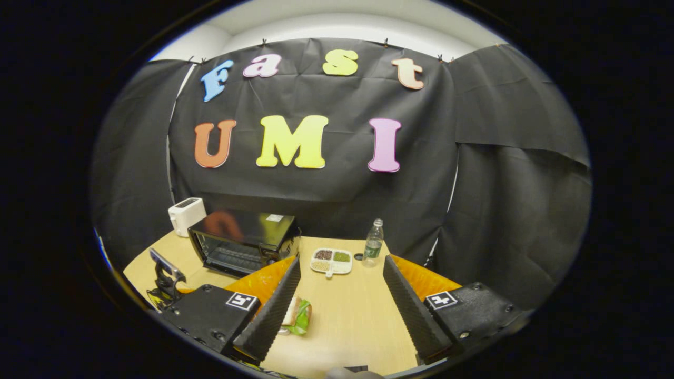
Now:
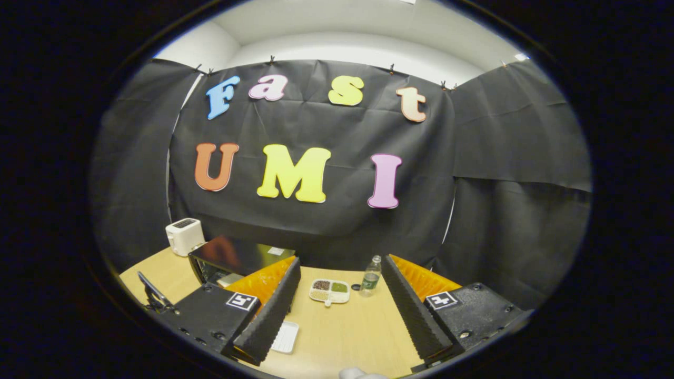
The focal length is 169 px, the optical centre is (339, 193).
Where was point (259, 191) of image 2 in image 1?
[258, 162]
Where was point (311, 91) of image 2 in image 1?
[305, 65]
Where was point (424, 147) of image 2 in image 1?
[423, 112]
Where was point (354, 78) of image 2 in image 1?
[348, 51]
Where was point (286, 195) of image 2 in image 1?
[285, 162]
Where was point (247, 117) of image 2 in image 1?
[242, 95]
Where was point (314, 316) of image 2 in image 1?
[315, 288]
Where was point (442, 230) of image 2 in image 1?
[446, 197]
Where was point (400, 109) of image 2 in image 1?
[397, 78]
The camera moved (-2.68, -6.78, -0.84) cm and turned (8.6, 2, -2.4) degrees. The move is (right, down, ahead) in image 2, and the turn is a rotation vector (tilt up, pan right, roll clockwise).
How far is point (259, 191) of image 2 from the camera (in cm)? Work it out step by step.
Same point in image 1: (258, 162)
Lens distortion: too large to triangulate
Estimated depth ~ 79.4 cm
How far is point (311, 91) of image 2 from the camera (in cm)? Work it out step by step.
Same point in image 1: (305, 65)
Lens distortion: too large to triangulate
Estimated depth ~ 78.1 cm
